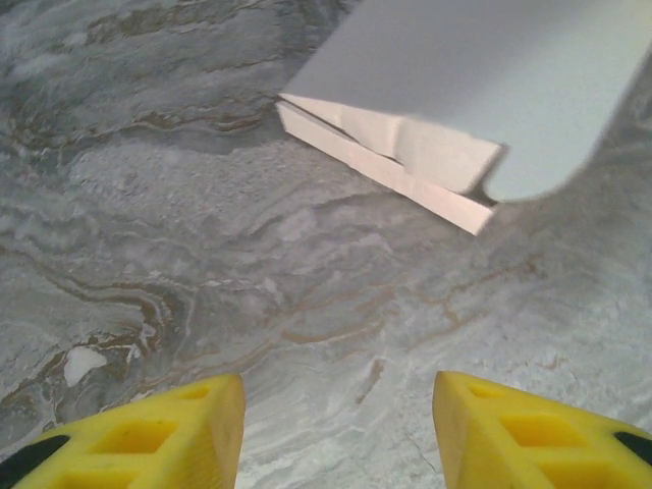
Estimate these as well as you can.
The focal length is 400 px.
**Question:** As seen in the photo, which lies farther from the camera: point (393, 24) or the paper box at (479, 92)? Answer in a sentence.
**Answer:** Point (393, 24) sits farther back.

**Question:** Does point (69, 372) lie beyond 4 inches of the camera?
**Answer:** Yes.

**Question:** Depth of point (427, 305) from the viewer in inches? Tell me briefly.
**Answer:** Approximately 8.2 inches.

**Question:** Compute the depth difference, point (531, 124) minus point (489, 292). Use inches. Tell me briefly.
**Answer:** Close to -2.3 inches.

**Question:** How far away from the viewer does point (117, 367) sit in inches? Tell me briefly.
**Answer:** About 8.0 inches from the camera.

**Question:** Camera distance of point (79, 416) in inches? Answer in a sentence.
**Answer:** I'd estimate 7.7 inches.

